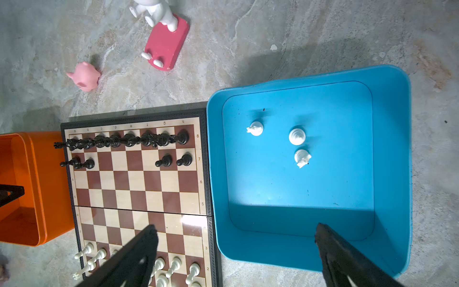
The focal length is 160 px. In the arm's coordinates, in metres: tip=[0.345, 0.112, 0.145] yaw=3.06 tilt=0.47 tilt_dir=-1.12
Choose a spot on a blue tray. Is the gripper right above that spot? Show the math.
Blue tray: at (349, 191)
Spot straight below the gripper: (258, 174)
Offset right in the image ≈ 0.112 m
Offset up in the image ≈ -0.014 m
Image right, in the arm's axes = (cos(yaw), sin(yaw)) = (cos(3.06), sin(3.06)) = (-0.997, 0.082)
Image up, in the arm's axes = (-sin(yaw), cos(yaw)) = (-0.082, -0.997)
Move = offset right × image right + offset up × image up = 0.112 × (-0.997, 0.082) + (-0.014) × (-0.082, -0.997) = (-0.111, 0.023) m
New position = tip + move = (0.345, 0.112) + (-0.111, 0.023) = (0.234, 0.135) m
Length of the move = √((-0.111)² + 0.023²) = 0.113 m
Lined up (within 0.02 m)? 0.113 ≥ 0.02, so no
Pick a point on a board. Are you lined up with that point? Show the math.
Board: at (126, 194)
Spot straight below the gripper: (258, 174)
Offset right in the image ≈ -0.216 m
Offset up in the image ≈ -0.044 m
Image right, in the arm's axes = (cos(yaw), sin(yaw)) = (cos(3.06), sin(3.06)) = (-0.997, 0.082)
Image up, in the arm's axes = (-sin(yaw), cos(yaw)) = (-0.082, -0.997)
Move = offset right × image right + offset up × image up = -0.216 × (-0.997, 0.082) + (-0.044) × (-0.082, -0.997) = (0.219, 0.026) m
New position = tip + move = (0.345, 0.112) + (0.219, 0.026) = (0.564, 0.138) m
Length of the move = √(0.219² + 0.026²) = 0.221 m
Lined up (within 0.02 m)? 0.221 ≥ 0.02, so no
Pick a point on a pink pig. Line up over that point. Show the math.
Pink pig: at (85, 77)
Spot straight below the gripper: (258, 174)
Offset right in the image ≈ -0.278 m
Offset up in the image ≈ 0.137 m
Image right, in the arm's axes = (cos(yaw), sin(yaw)) = (cos(3.06), sin(3.06)) = (-0.997, 0.082)
Image up, in the arm's axes = (-sin(yaw), cos(yaw)) = (-0.082, -0.997)
Move = offset right × image right + offset up × image up = -0.278 × (-0.997, 0.082) + 0.137 × (-0.082, -0.997) = (0.266, -0.159) m
New position = tip + move = (0.345, 0.112) + (0.266, -0.159) = (0.611, -0.047) m
Length of the move = √(0.266² + (-0.159)²) = 0.310 m
Lined up already (within 0.02 m)? 0.310 ≥ 0.02, so no
